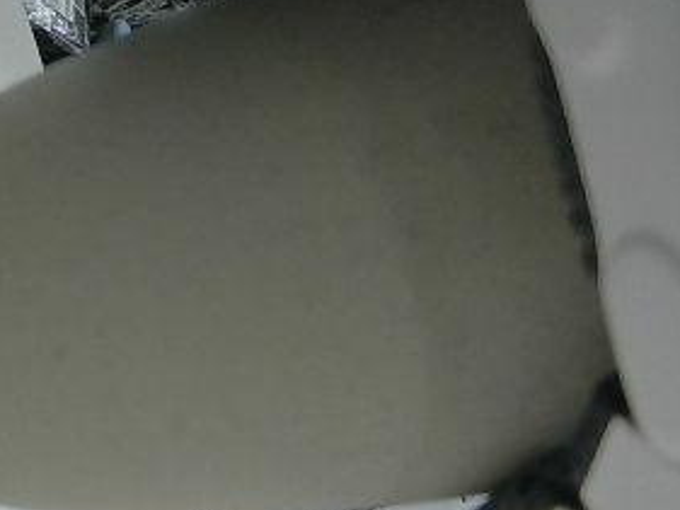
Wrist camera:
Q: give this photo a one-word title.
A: close-up
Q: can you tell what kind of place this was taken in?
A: no, something very close to the camera blocks almost all of the surroundings.
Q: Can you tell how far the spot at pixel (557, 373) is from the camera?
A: approximately 10.7 centimetres
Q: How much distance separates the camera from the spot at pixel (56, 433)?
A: approximately 11.9 centimetres
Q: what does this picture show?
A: a blurry, dim close-up of a plain greyish-beige surface filling most of the view, with pale, smooth parts and some dark material along the right side.
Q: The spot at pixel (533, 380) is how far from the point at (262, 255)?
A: approximately 2.7 centimetres
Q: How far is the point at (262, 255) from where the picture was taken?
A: approximately 10.8 centimetres
